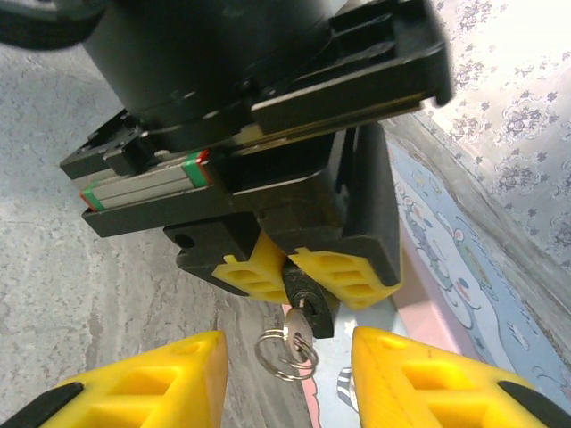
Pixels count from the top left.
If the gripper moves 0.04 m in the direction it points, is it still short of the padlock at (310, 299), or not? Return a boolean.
False

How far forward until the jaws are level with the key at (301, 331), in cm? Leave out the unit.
1.2

